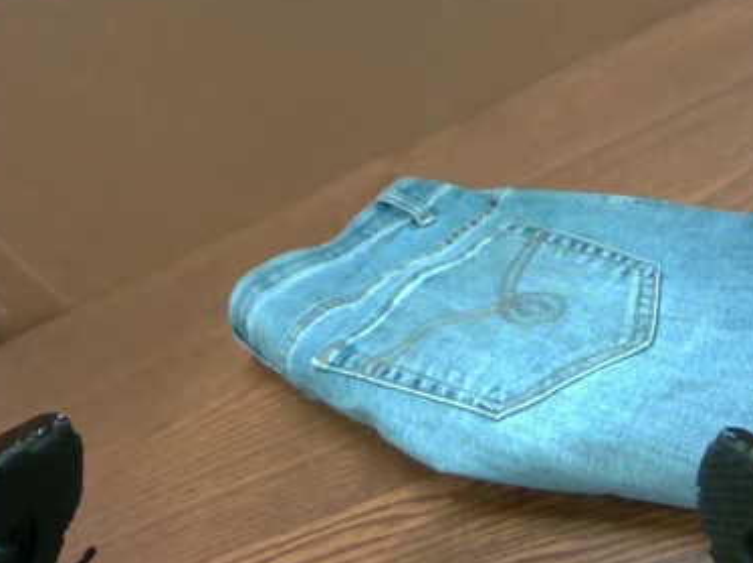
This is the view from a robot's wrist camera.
[request] In which lateral direction, left or right, does the back pocket sit relative to the gripper? Reply in plain English.
[reply] Relative to my fingers, the back pocket is on my right.
[request] if the hand moves 37 cm straight ahead, does it still fall short of the back pocket
(Y/N)
[reply] N
